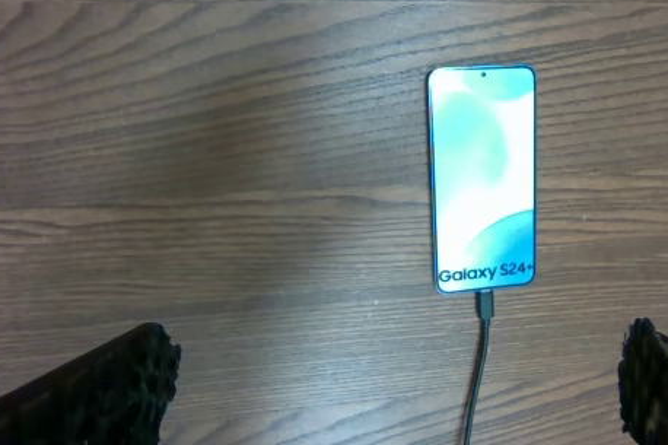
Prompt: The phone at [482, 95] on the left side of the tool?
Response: No

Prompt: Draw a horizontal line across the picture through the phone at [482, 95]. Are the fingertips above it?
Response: No

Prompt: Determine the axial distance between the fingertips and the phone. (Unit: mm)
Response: About 242 mm

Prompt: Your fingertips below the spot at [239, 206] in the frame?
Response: Yes

